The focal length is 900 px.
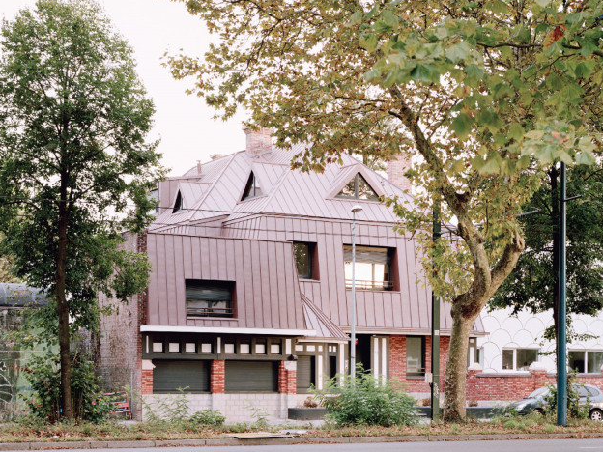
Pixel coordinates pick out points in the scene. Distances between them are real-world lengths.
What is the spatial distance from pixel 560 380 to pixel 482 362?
76.2 feet

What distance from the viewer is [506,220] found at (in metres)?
21.2

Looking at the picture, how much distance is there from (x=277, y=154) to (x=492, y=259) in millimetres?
22989

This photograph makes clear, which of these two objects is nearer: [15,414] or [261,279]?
[15,414]

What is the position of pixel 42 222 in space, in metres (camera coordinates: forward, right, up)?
(21.76, -6.23, 0.08)

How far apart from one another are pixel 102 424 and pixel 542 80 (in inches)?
642

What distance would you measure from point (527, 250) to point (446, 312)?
8189 mm

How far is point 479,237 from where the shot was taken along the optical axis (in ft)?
71.8

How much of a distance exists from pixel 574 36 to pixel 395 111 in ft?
47.3

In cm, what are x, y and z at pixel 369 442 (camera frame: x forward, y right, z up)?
(1993, 151, -480)

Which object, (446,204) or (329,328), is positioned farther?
(329,328)

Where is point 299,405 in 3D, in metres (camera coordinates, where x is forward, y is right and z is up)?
(35.07, -0.09, -6.97)

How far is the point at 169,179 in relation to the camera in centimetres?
4572

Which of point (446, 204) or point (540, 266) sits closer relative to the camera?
point (446, 204)

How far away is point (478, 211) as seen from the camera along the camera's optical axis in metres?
21.6

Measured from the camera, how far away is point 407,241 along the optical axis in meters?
39.2

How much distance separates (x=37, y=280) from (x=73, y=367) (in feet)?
7.62

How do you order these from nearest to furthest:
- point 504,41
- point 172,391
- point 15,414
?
point 504,41 → point 15,414 → point 172,391

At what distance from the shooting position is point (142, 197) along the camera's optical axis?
22.2m

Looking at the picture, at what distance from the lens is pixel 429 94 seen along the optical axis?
821 inches

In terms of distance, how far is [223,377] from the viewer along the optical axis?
32932mm

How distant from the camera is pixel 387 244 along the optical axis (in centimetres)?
3869

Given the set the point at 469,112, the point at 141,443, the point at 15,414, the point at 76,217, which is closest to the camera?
the point at 469,112
